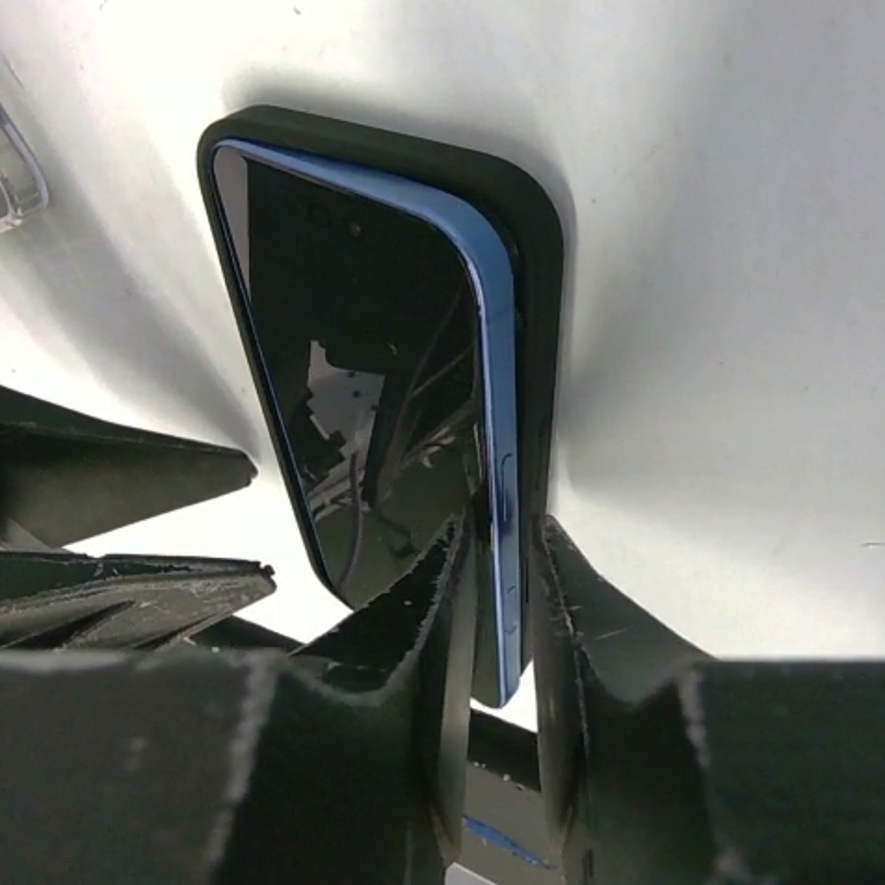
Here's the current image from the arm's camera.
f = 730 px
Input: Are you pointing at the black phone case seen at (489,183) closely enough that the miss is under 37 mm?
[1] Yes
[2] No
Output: 2
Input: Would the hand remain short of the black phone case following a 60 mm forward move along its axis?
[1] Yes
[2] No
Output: 2
